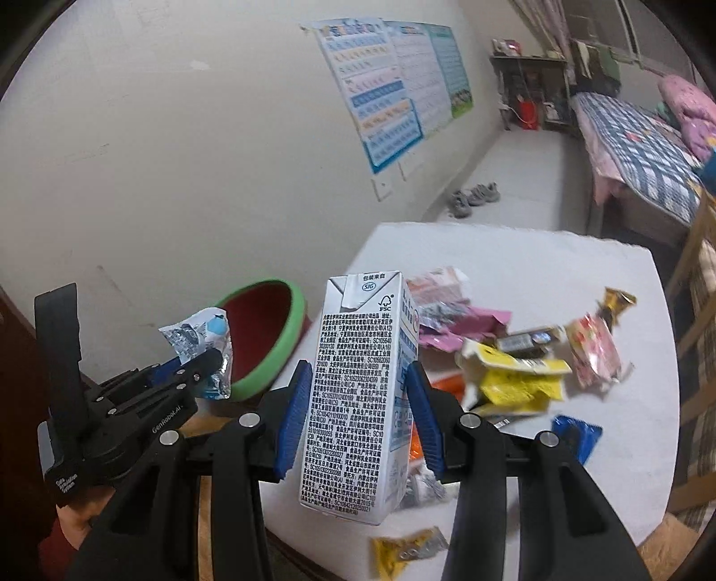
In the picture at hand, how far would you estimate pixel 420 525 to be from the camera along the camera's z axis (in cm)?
19.2

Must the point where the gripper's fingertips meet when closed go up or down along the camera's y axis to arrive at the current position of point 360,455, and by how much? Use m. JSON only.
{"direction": "down", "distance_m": 0.022}

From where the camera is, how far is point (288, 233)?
2.291ft

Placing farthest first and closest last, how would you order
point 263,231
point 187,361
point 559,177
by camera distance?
1. point 559,177
2. point 263,231
3. point 187,361

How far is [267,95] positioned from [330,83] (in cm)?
22.5

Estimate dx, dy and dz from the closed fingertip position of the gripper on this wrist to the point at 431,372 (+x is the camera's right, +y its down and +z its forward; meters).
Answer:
(0.082, 0.045, 0.173)

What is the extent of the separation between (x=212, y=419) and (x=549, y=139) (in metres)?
2.607

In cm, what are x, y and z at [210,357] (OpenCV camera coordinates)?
(-11.9, 4.5, 19.5)

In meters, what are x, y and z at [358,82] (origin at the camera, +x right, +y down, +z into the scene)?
(0.000, -0.712, 0.682)

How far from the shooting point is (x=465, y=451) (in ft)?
0.214

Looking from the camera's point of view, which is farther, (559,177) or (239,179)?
(559,177)

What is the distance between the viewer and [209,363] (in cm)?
19.2

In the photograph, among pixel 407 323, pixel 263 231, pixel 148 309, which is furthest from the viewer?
pixel 263 231

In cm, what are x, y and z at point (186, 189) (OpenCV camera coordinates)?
(-36.2, -23.7, 46.1)

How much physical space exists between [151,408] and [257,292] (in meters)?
0.417

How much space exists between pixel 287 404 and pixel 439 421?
0.165 ft

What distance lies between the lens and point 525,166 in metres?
1.346

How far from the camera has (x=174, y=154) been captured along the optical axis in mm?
410

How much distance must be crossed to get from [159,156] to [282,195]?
33.2cm

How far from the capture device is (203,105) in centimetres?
40.9

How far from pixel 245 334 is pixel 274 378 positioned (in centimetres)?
22.9

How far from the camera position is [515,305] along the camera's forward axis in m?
0.315

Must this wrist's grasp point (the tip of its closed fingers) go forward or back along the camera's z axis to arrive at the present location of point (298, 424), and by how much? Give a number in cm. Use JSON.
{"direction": "back", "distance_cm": 3.9}

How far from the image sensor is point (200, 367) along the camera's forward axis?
0.179m

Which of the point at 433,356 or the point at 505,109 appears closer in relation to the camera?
the point at 433,356

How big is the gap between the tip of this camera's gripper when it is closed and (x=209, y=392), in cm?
14.3

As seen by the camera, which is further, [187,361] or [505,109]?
[505,109]
